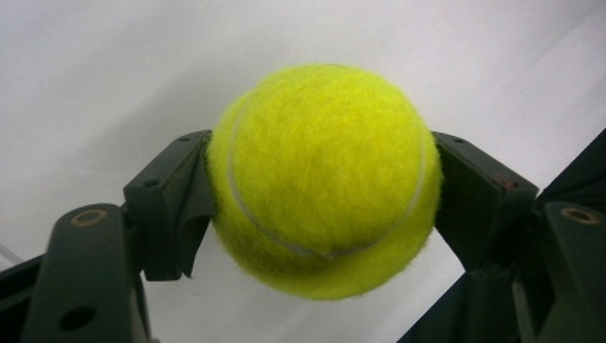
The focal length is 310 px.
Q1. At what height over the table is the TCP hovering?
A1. approx. 5.1 cm

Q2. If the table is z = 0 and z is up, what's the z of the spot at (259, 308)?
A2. approx. 0.0 cm

